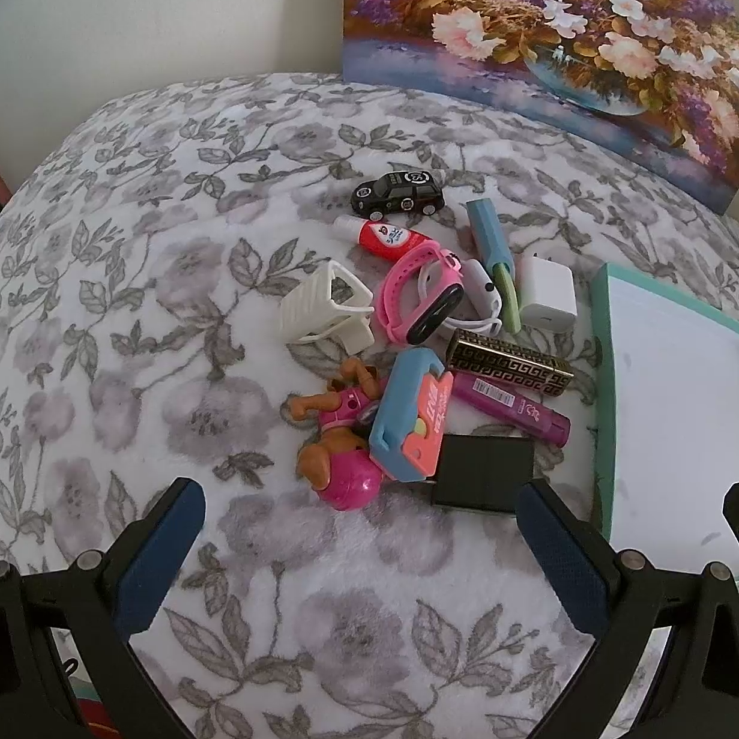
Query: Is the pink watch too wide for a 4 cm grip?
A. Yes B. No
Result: A.
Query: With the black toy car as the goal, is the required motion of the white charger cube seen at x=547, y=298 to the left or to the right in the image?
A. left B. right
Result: A.
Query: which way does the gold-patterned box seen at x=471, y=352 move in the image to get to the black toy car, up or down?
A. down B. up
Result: B.
